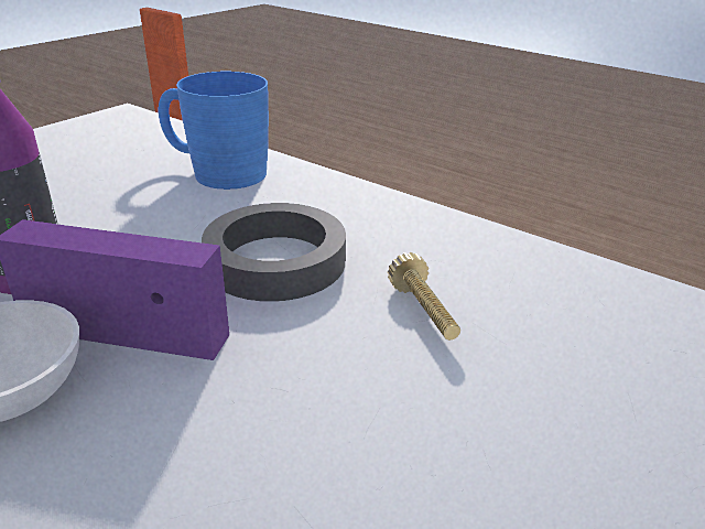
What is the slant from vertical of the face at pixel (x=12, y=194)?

0 degrees.

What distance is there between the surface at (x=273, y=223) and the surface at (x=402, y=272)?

127 millimetres.

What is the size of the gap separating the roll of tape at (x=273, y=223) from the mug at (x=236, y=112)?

83 millimetres.

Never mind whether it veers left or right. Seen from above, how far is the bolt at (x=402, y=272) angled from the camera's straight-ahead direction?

18 degrees.

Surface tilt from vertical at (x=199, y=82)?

1 degree.

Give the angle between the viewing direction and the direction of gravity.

58 degrees.

